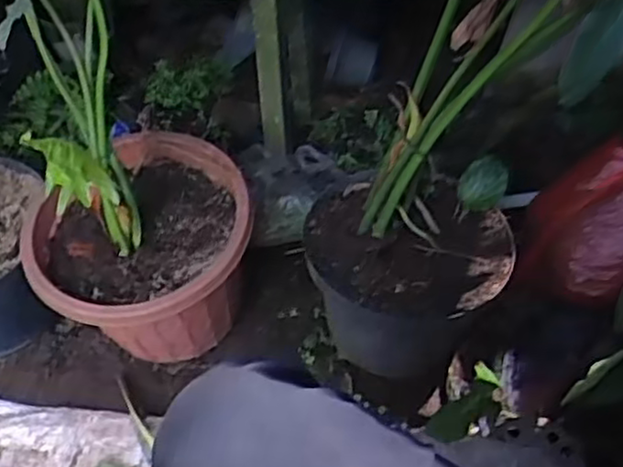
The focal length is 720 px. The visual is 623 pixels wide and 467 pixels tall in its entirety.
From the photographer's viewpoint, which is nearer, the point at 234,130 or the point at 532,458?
the point at 532,458

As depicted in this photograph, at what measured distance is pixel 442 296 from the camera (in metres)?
0.901

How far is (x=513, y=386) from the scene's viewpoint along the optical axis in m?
0.980

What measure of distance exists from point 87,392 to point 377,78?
826 mm

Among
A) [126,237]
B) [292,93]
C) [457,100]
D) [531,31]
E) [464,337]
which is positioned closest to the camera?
[531,31]

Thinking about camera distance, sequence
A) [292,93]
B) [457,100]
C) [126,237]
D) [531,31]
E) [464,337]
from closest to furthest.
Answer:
1. [531,31]
2. [457,100]
3. [126,237]
4. [464,337]
5. [292,93]

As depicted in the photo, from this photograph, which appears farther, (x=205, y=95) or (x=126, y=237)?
(x=205, y=95)

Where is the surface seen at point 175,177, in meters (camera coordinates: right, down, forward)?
(-0.192, -0.080, 1.016)

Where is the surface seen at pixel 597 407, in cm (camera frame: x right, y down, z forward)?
(30.1, 18.4, 75.9)

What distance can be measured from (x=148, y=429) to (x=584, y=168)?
72.7 cm

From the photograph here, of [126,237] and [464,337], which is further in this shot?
[464,337]

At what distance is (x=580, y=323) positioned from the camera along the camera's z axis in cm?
103.4

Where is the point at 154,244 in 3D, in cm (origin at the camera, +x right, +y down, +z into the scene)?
(-20.5, 1.5, 94.0)

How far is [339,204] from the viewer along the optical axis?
3.258 feet

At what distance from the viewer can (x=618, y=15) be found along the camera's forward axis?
0.471 m

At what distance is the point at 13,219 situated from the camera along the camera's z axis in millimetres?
985

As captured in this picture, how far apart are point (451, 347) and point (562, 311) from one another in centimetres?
17.1

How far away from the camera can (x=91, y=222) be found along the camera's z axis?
95.4 cm

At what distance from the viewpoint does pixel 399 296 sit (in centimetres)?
89.5

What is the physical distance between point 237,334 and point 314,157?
36.6 cm

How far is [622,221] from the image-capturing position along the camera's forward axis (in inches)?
39.57

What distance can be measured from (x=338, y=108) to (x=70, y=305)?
0.733m

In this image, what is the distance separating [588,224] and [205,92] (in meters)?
0.798
